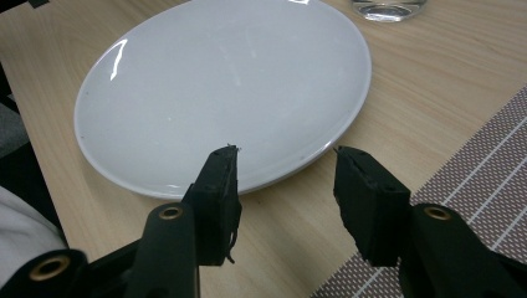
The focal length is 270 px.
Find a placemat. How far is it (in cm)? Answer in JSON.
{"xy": [477, 184], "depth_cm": 14.0}
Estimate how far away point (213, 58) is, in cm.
22.1
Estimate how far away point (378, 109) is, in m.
0.176
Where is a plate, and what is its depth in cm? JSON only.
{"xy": [240, 72], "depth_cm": 20.9}
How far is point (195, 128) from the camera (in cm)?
18.3
